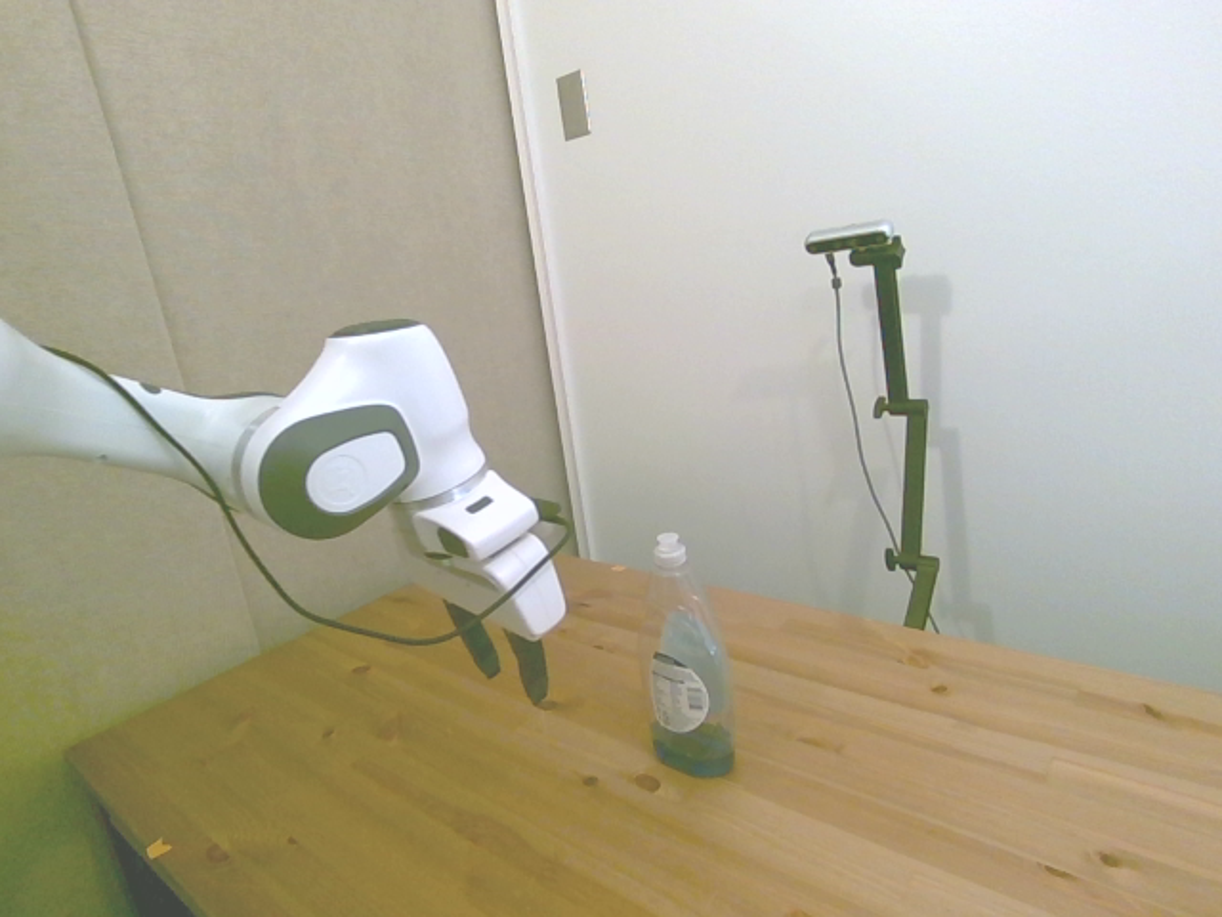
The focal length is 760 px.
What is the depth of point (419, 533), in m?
0.59
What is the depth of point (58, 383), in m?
0.47
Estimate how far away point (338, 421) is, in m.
0.51
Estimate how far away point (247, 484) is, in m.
0.51
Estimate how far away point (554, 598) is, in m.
0.59
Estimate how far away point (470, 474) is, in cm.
59.6
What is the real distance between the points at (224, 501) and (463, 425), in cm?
18.6
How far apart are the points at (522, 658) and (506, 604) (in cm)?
7.1
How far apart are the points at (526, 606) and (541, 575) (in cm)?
2.6
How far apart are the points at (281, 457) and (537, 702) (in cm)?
31.2
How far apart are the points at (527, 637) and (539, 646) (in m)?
0.02
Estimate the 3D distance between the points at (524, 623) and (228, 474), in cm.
23.7
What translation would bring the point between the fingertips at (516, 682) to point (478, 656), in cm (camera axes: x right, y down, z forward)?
-3.7, -2.2, 1.2
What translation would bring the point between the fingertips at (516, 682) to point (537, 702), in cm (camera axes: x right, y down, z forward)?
2.3, 0.5, -3.9
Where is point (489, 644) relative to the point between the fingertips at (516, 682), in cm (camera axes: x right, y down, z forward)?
-2.8, -3.1, 1.9
